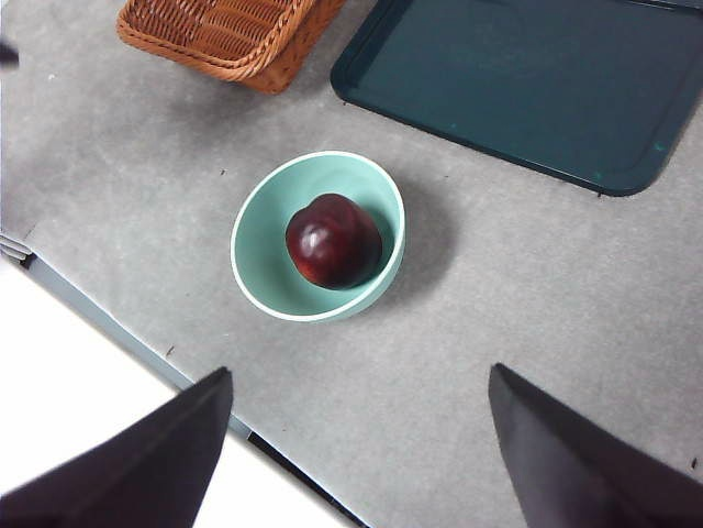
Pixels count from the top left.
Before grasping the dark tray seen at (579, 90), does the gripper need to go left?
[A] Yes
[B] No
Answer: B
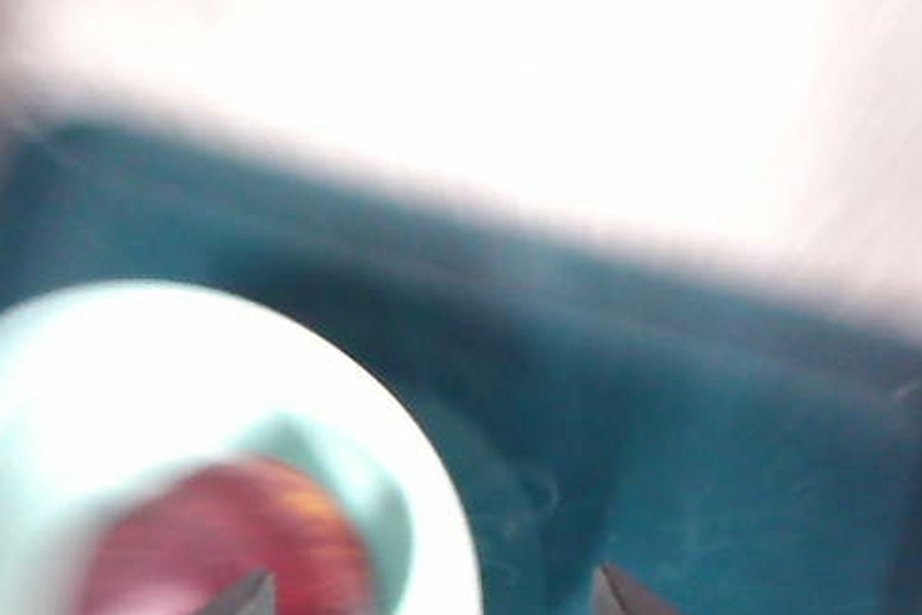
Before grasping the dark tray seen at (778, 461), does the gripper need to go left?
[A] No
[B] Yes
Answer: A
